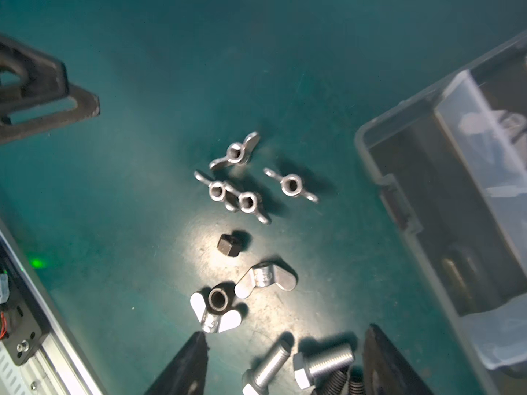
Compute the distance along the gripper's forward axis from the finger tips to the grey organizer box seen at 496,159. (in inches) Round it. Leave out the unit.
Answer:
3
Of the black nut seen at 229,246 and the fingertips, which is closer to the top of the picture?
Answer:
the black nut seen at 229,246
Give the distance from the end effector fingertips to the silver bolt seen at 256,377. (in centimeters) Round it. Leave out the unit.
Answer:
15
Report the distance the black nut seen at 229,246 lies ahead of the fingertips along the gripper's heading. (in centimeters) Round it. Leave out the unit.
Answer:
13
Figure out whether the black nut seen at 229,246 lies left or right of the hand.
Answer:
left
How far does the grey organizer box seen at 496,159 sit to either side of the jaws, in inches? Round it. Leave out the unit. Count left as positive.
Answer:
-5
